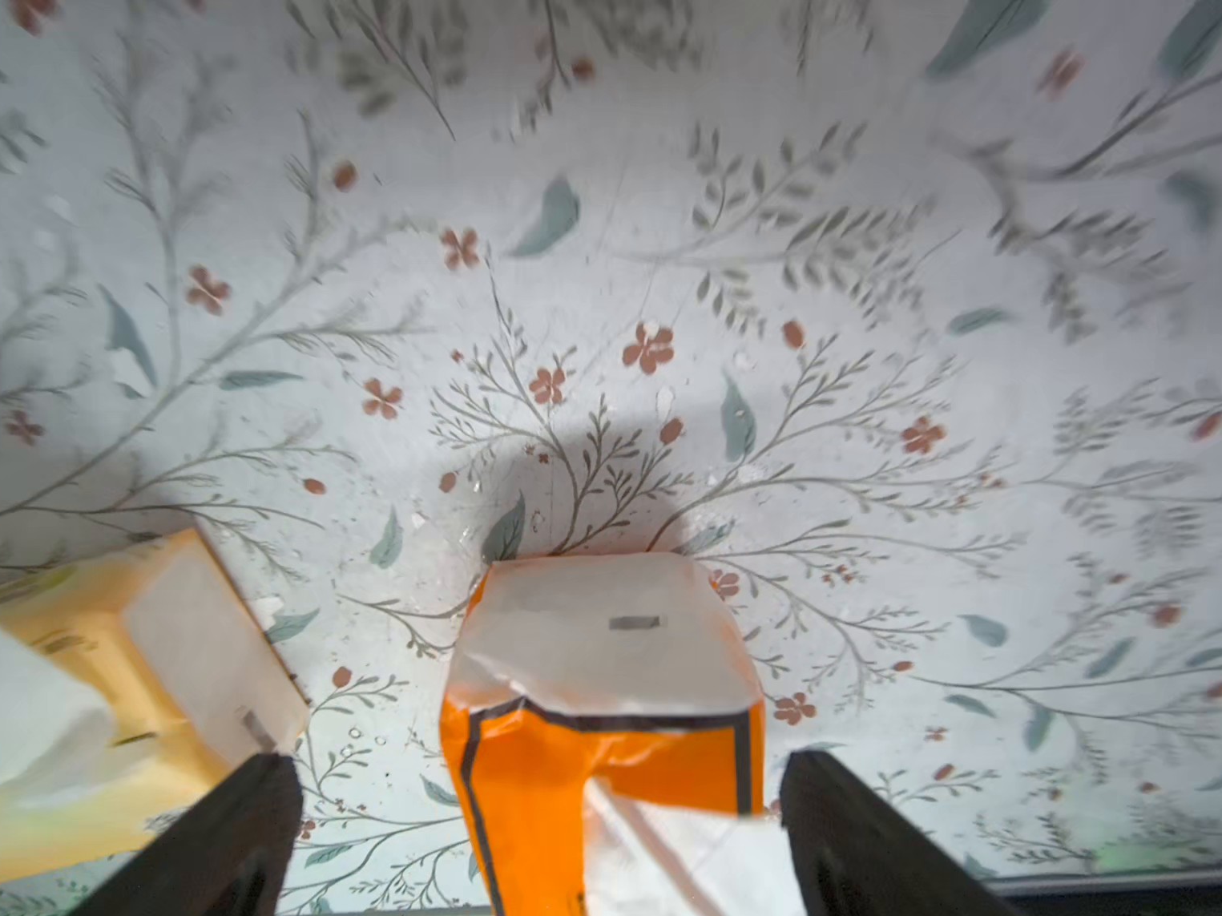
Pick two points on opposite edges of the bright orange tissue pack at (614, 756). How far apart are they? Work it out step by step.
Physical size ≈ 8.6 cm
Endpoints: (448, 764), (763, 750)
Apparent size = √((763 − 448)² + (764 − 750)²) = 315 px
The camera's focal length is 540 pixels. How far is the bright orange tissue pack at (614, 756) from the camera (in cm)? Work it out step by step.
Distance from the camera = focal length × physical size / apparent size = 540 × 8.6 / 315 = 14.7 cm
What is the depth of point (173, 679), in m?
0.17
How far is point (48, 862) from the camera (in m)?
0.18
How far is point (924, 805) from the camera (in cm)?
25.5
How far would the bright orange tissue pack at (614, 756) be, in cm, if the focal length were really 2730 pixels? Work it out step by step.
Distance from the camera = focal length × physical size / apparent size = 2730 × 8.6 / 315 = 74.5 cm
